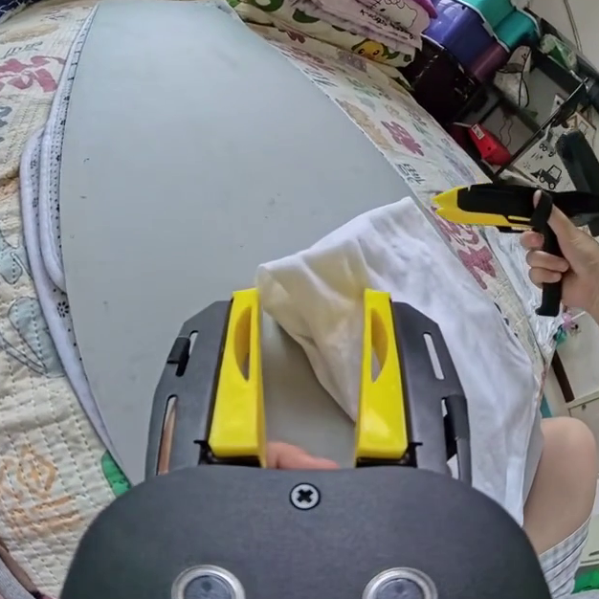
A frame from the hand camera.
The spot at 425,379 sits 7.7 cm from the camera.
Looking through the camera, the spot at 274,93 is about 39.0 cm away.
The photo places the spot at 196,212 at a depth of 21.3 cm.
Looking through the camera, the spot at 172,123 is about 24.9 cm away.
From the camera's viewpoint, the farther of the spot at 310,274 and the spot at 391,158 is the spot at 391,158.
